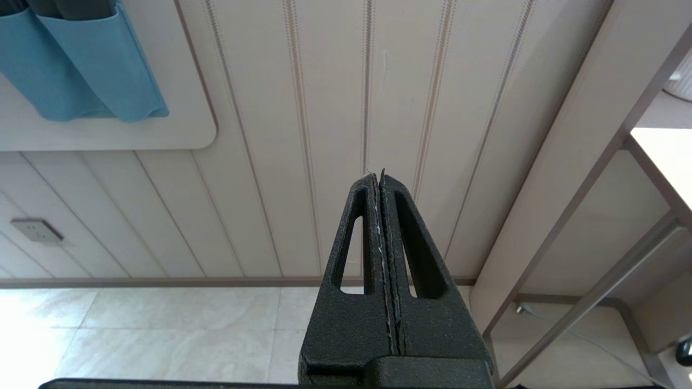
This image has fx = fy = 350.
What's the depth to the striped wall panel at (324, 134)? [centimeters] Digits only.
72.2

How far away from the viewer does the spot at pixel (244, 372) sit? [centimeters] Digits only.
95.4

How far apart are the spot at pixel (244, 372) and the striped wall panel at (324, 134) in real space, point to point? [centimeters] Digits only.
68.5

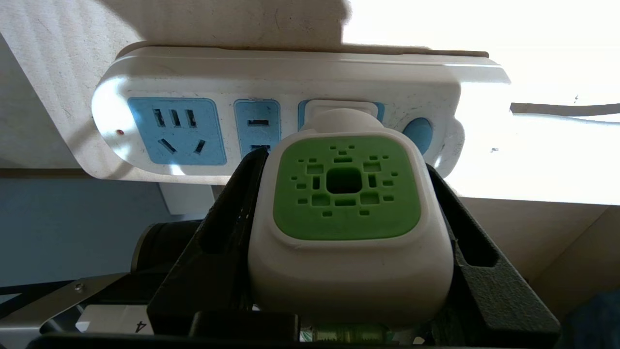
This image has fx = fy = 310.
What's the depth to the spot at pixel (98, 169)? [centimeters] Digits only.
17.9

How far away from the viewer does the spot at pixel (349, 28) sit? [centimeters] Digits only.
12.2

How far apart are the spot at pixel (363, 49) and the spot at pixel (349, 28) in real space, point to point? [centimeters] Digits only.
1.0

